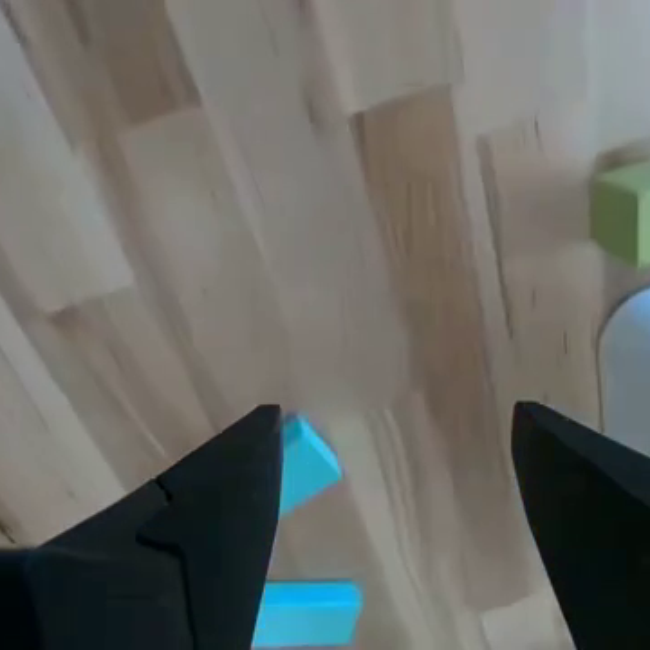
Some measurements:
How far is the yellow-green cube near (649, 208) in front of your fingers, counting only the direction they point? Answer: About 12.2 centimeters, forward only.
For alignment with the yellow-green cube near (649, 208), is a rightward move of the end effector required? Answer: Yes
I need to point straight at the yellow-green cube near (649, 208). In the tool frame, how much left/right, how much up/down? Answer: Move the gripper 10.0 centimeters right and 2.0 centimeters up.
